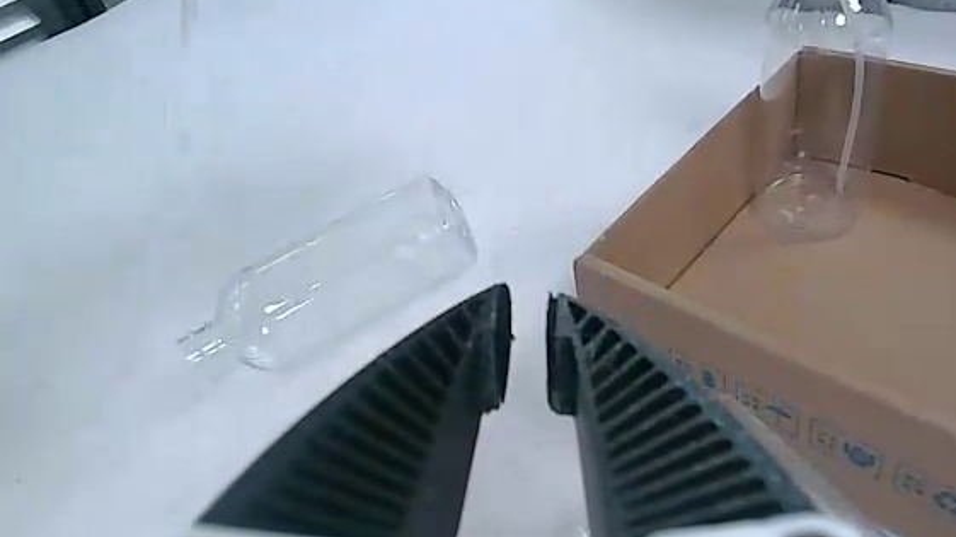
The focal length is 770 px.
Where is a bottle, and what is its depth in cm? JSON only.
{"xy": [812, 152], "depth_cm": 30.7}
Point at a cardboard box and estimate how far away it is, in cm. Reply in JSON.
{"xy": [914, 348], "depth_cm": 26.2}
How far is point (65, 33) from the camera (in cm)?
56.7
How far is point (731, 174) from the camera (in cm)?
30.7
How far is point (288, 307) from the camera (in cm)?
31.0
